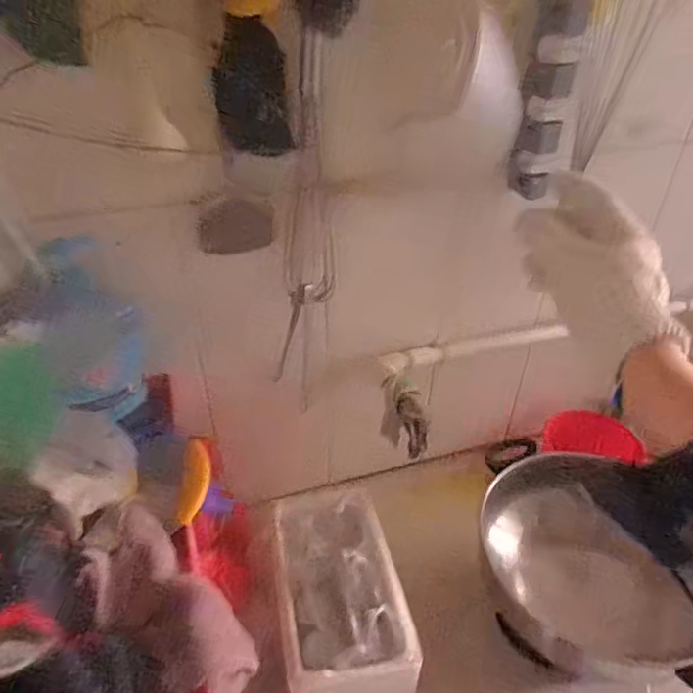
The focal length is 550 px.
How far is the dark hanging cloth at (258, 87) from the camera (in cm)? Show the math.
Opposite edges: (243, 17), (257, 155)
Real size: about 16.0 cm
Apparent size = sqrt((257 - 243)^2 + (155 - 17)^2) = 139 px
Depth = focal length * real size / apparent size = 550 * 16.0 / 139 = 63.3 cm
